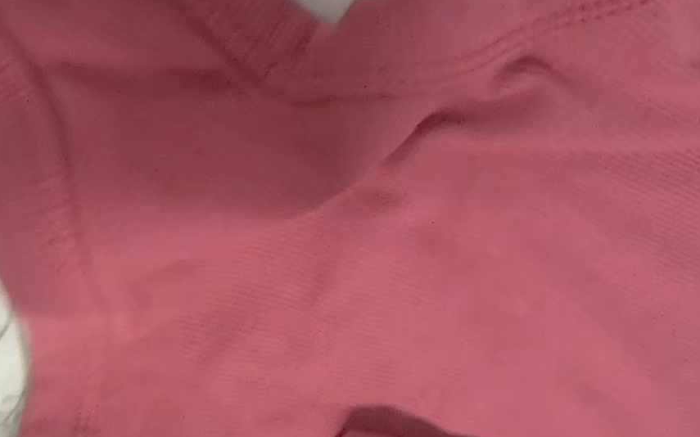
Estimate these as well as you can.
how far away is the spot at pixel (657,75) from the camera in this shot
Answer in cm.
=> 16.0
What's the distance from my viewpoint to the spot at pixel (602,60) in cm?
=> 15.5
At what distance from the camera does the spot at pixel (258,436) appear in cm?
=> 16.0
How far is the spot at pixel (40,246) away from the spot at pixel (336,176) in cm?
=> 7.6
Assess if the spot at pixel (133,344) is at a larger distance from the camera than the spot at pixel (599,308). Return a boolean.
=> False
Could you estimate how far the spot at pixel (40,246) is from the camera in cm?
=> 12.8
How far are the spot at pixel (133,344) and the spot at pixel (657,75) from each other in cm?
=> 15.4
